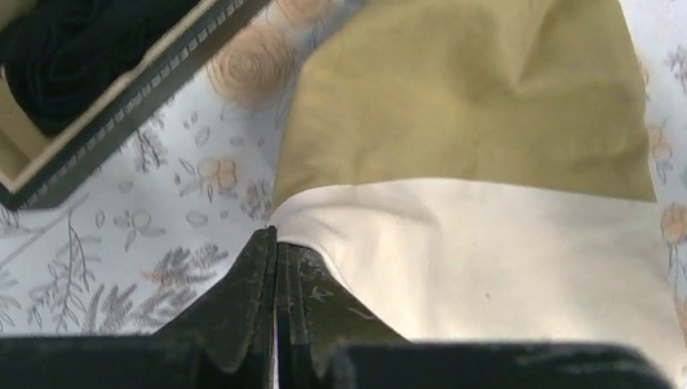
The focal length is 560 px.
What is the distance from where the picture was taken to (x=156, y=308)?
23.9 centimetres

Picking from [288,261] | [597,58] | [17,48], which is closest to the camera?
[288,261]

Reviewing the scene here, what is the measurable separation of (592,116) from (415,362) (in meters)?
0.256

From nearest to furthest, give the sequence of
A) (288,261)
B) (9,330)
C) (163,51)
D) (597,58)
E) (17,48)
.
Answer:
1. (288,261)
2. (17,48)
3. (163,51)
4. (9,330)
5. (597,58)

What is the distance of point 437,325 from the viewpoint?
25.4cm

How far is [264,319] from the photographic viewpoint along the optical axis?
84 mm

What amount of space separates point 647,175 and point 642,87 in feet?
0.135

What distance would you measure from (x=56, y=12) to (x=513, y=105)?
7.47 inches

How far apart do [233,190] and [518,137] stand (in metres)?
0.131

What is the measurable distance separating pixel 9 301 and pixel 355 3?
7.99 inches

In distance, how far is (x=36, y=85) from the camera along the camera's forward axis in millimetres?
164

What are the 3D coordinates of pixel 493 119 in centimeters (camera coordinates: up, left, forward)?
(3.4, -6.6, 25.4)

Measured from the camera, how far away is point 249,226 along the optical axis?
24.6 centimetres

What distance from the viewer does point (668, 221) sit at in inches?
11.18

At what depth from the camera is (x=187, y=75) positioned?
23.0 centimetres

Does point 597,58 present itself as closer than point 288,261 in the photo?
No

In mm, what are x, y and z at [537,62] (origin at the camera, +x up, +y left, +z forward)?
(59, -86, 255)

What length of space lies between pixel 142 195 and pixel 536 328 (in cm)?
18.8

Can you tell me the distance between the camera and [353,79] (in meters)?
0.222

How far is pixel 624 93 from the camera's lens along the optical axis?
0.261 m

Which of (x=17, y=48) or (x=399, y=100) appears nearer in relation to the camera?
(x=17, y=48)

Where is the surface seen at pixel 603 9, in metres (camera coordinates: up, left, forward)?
(0.085, -0.118, 0.261)

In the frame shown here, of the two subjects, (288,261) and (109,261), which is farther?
(109,261)
